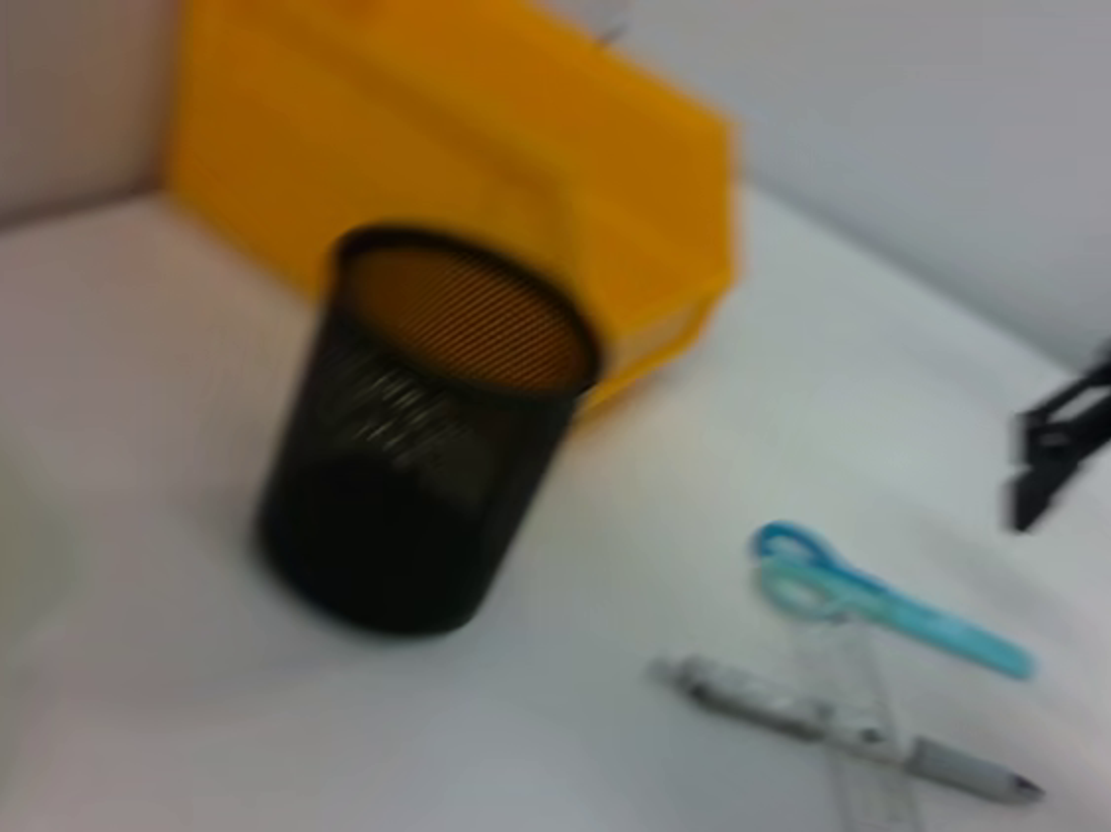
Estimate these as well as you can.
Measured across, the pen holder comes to 7 centimetres.
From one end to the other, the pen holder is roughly 12 centimetres.
